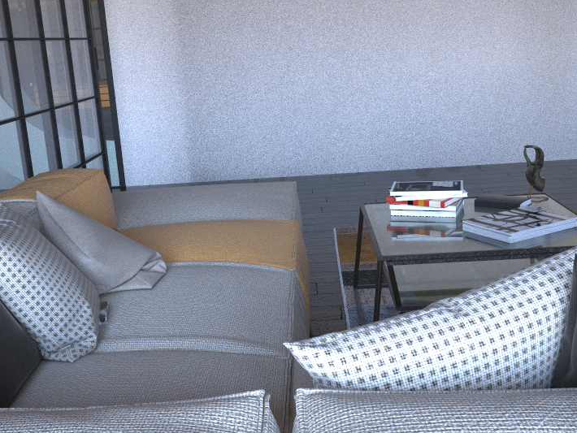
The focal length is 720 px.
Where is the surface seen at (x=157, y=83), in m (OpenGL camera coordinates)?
(-1.05, 1.07, -5.74)

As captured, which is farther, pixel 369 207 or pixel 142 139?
pixel 142 139

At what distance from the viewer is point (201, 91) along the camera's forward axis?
5.74m

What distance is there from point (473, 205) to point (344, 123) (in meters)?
3.04

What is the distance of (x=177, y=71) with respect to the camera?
5707 mm

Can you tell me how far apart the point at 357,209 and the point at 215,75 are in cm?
183

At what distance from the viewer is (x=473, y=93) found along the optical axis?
18.7 ft

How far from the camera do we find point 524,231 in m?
2.35

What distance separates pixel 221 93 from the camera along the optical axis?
5743mm

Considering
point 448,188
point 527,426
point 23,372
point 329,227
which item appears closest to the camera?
point 527,426

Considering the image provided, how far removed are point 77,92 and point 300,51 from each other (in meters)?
1.96

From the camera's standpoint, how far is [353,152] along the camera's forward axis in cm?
584

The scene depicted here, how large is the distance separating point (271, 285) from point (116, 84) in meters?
4.03

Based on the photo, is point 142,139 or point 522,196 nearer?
point 522,196

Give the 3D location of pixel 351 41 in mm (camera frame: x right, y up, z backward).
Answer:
(489, 1361, -5626)

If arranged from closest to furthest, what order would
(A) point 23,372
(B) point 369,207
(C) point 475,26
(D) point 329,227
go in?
(A) point 23,372, (B) point 369,207, (D) point 329,227, (C) point 475,26

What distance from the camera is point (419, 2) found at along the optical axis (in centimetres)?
554

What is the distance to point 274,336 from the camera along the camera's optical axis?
1812 millimetres

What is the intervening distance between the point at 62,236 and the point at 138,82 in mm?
3908

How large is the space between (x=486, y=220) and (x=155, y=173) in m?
3.87

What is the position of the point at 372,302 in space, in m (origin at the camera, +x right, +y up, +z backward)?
(0.35, -0.36, -3.00)

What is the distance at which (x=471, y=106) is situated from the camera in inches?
225
